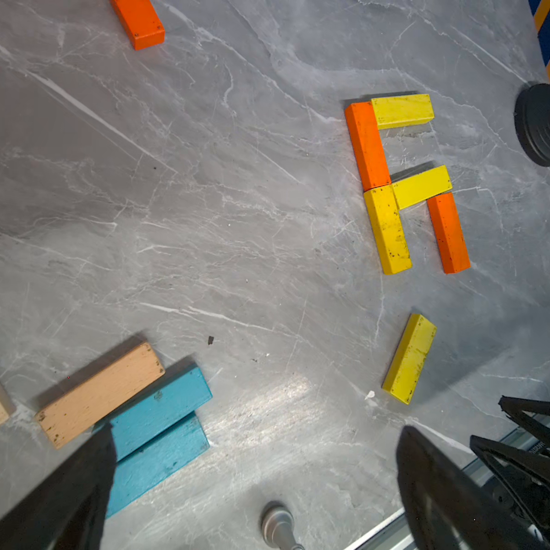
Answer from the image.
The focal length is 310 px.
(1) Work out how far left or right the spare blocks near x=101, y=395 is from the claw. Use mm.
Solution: left 120
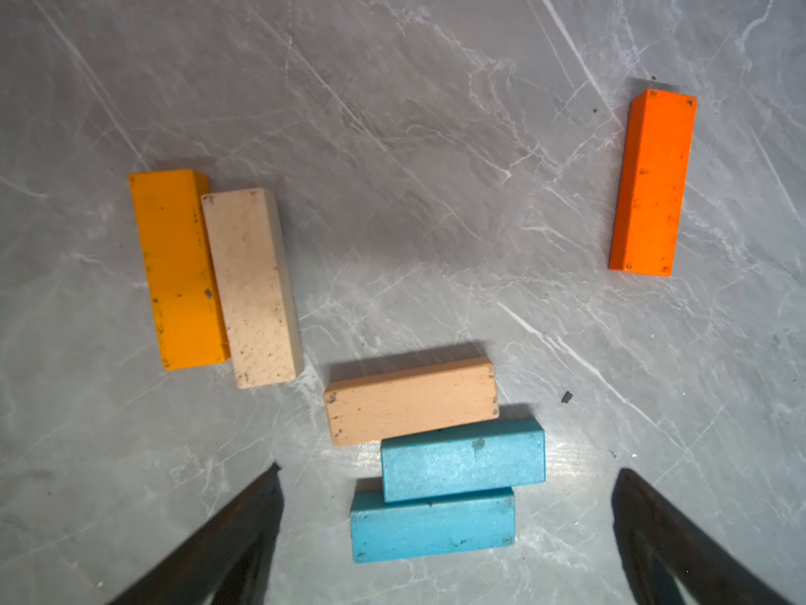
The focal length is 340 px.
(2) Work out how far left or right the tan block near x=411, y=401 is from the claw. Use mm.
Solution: left 21
